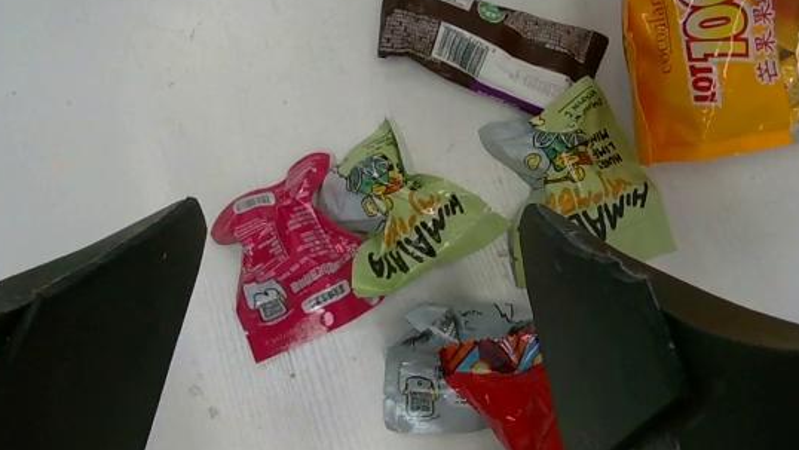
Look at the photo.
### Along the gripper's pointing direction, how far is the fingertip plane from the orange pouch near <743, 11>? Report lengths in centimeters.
In the gripper's forward direction, the gap from the tips to the orange pouch near <743, 11> measures 12.2 centimetres.

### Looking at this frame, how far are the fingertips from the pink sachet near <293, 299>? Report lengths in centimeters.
Straight-line range from the fingertips to the pink sachet near <293, 299>: 18.5 centimetres.

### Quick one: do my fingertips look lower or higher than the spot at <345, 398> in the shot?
In the shot, the fingertips appear higher than the spot at <345, 398>.

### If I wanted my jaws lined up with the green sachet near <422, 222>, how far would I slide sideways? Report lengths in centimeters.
Lining my fingers up with the green sachet near <422, 222> takes a sideways move of 2.5 centimetres to the right.

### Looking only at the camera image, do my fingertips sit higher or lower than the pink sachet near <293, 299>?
In the camera image, the fingertips appear higher than the pink sachet near <293, 299>.

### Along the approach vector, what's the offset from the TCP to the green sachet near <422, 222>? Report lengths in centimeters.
Along the tool axis, the green sachet near <422, 222> sits beyond the tool tip by 8.6 centimetres.

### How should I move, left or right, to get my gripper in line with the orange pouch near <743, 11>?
Relative to the gripper, the orange pouch near <743, 11> is on the right.

